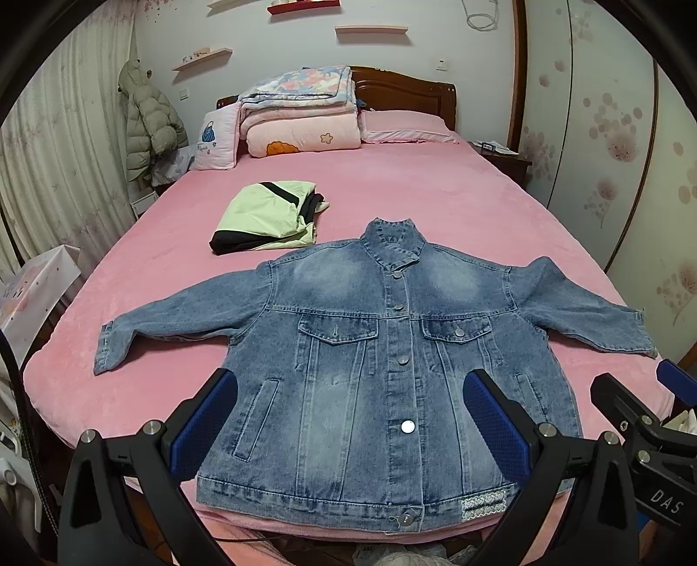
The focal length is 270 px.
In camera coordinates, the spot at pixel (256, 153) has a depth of 49.9 inches.
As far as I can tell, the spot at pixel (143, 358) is 15.1 inches from the camera.
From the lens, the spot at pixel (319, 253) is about 22.5 inches away.
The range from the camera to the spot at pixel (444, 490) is 9.2 inches.
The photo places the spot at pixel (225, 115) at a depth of 42.5 inches.
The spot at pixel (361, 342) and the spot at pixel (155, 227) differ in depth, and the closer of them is the spot at pixel (361, 342).
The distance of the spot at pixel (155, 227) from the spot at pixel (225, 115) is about 30.0 inches.
